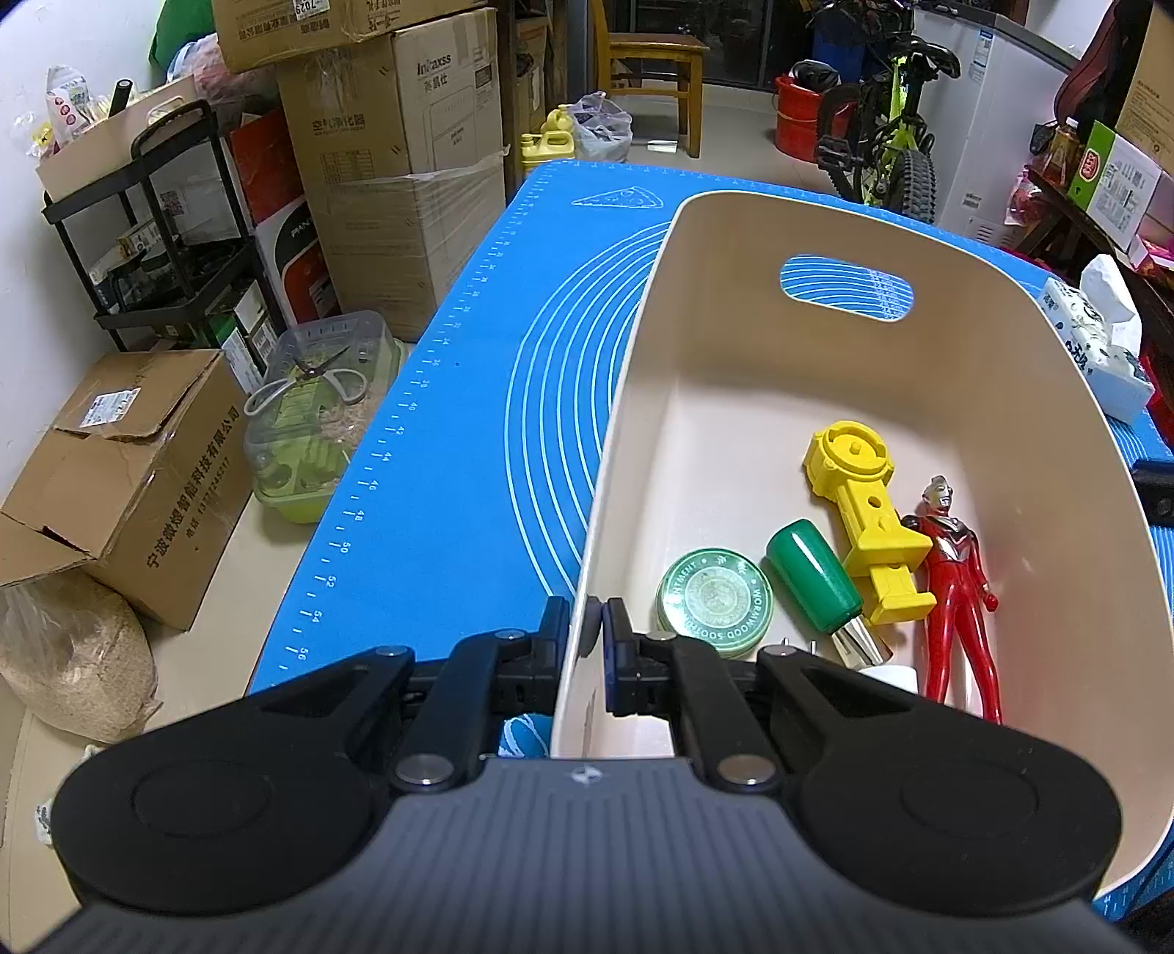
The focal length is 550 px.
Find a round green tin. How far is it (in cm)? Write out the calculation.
Position in the image: (714, 601)
Opposite edges: (663, 576), (770, 621)
Size in the image = √((770 − 663)² + (621 − 576)²) = 116 px
True size ≈ 4.8 cm
Depth = focal length × true size / size in the image = 550 × 4.8 / 116 = 22.8 cm
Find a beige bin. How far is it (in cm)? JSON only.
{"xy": [734, 243], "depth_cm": 26.1}
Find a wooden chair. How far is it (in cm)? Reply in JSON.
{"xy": [660, 42], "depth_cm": 138.8}
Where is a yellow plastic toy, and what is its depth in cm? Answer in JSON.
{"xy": [866, 505], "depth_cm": 23.7}
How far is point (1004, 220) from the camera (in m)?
1.01
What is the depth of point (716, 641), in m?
0.20
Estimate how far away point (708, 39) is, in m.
2.23
